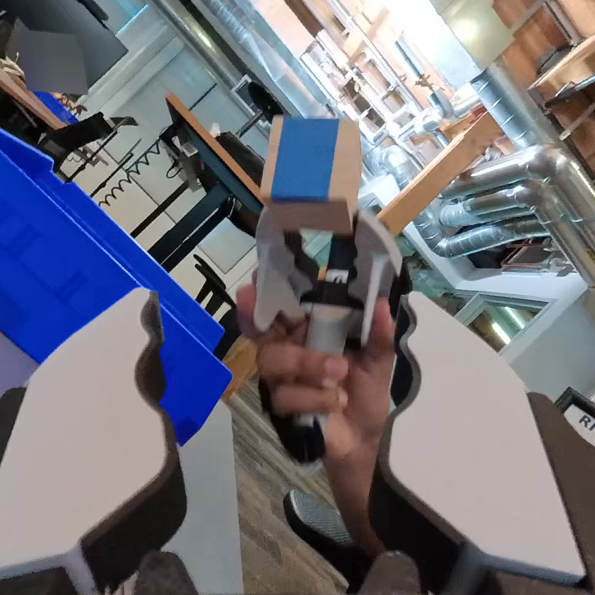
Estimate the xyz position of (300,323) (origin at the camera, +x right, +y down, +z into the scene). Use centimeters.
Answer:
(0.2, 2.1, 30.9)

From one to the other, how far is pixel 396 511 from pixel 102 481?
0.153 feet

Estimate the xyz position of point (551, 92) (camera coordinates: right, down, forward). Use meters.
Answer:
(1.593, -1.258, 2.979)

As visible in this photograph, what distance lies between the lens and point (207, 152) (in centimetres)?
180.1

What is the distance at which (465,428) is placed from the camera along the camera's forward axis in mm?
80

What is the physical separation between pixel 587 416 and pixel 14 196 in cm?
101.6

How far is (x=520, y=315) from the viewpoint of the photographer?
4.166m

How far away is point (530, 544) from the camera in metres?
0.061

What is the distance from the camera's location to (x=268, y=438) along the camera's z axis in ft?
13.833

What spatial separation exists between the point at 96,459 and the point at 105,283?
29.0 centimetres

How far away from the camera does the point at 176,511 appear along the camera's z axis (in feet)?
0.235

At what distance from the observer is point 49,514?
63 millimetres

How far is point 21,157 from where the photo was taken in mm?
448

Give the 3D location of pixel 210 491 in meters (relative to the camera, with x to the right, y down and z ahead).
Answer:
(-0.082, 0.188, 0.416)

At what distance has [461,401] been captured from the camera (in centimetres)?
8.6
